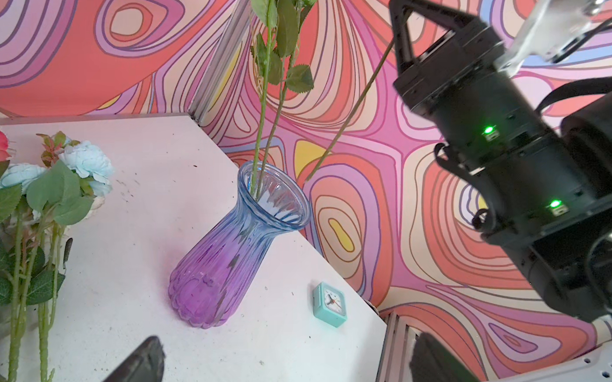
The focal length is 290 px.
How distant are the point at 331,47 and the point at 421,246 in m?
0.466

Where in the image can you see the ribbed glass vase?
[226, 256]

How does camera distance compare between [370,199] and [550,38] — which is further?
[370,199]

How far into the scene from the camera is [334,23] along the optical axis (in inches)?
25.57

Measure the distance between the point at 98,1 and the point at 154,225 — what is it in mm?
361

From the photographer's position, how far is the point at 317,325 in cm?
55.3

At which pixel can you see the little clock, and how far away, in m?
[330, 304], 0.573 m

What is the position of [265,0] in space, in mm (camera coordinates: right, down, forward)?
(-45, -196, 316)

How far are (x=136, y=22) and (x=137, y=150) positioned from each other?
0.229m

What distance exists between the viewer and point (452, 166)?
24.5cm

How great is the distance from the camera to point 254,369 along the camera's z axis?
1.377 feet

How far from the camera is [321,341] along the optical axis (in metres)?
0.535

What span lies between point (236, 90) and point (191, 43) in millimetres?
156

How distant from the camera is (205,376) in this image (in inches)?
14.60

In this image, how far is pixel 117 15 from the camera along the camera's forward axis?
0.496 meters

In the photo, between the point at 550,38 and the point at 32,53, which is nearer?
the point at 550,38

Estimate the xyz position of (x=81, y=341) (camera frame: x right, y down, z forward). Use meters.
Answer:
(-0.251, 0.157, 0.311)

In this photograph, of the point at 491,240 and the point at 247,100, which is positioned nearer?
the point at 491,240

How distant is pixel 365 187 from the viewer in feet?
2.304
